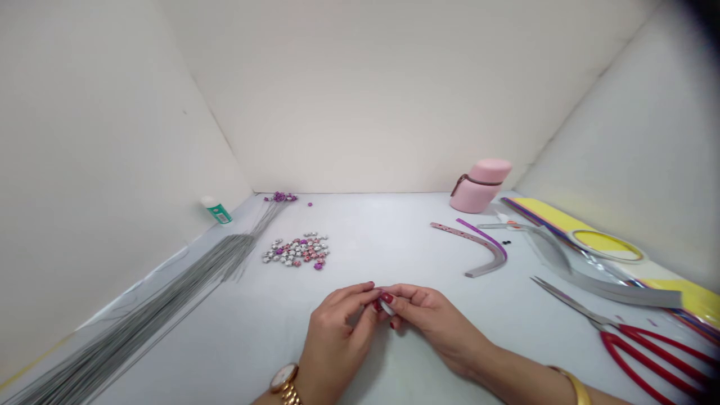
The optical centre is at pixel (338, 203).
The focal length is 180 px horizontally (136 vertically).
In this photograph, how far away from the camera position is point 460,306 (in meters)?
0.257

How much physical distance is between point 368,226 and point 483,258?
223mm

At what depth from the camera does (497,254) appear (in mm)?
325

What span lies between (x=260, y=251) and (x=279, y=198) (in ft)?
0.729

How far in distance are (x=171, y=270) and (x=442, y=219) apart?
571 millimetres

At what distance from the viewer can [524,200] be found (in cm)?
65.9

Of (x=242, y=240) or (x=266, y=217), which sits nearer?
(x=242, y=240)

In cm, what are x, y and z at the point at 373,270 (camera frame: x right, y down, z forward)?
(6.2, 15.7, 30.7)

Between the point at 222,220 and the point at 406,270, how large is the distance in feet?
1.366

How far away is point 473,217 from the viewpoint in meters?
0.425

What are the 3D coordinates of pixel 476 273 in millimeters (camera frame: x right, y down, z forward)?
(230, 158, 292)

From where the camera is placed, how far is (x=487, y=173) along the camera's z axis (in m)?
0.378

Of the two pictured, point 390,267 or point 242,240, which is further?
point 242,240

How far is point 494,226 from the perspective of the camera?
1.289 ft

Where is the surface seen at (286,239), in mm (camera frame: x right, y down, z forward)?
(-112, 103, 374)

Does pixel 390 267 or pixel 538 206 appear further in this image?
pixel 538 206

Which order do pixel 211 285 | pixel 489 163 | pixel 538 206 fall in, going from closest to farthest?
pixel 211 285 < pixel 489 163 < pixel 538 206

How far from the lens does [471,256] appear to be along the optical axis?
32.1 centimetres

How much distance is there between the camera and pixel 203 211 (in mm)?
428

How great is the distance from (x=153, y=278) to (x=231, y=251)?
127 mm

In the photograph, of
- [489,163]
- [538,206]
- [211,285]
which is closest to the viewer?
[211,285]

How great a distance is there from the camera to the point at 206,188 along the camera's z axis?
43.2 centimetres

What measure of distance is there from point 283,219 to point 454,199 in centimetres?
44.1
